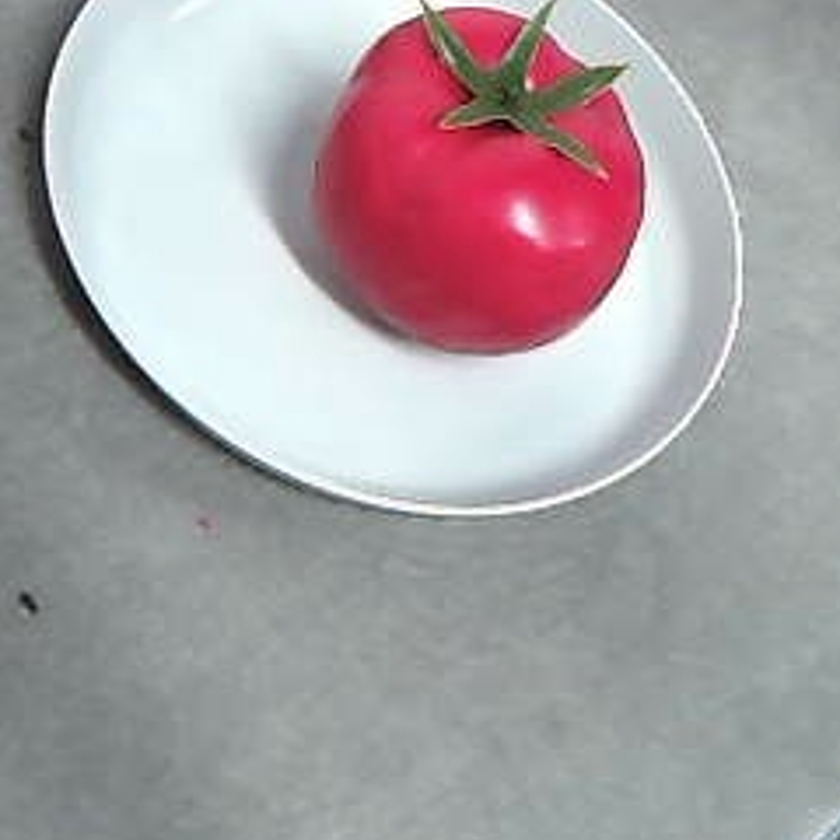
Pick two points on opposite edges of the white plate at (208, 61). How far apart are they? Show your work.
Physical size ≈ 18.7 cm
Opposite edges: (65, 43), (719, 370)
Apparent size = √((719 − 65)² + (370 − 43)²) = 731 px
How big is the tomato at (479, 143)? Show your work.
Physical size ≈ 8.7 cm
Opposite edges: (479, 8), (479, 351)
Apparent size = 351 − 8 = 343 px
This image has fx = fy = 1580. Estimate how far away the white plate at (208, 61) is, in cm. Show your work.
Depth = focal length × physical size / apparent size = 1580 × 18.7 / 731 = 40.4 cm
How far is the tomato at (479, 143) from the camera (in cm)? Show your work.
Depth = focal length × physical size / apparent size = 1580 × 8.7 / 343 = 40.1 cm
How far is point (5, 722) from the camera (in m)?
0.334
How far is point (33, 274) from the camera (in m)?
0.381
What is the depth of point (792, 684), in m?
0.403
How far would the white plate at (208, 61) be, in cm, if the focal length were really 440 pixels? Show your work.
Depth = focal length × physical size / apparent size = 440 × 18.7 / 731 = 11.3 cm
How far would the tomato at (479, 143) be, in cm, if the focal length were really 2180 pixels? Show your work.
Depth = focal length × physical size / apparent size = 2180 × 8.7 / 343 = 55.3 cm
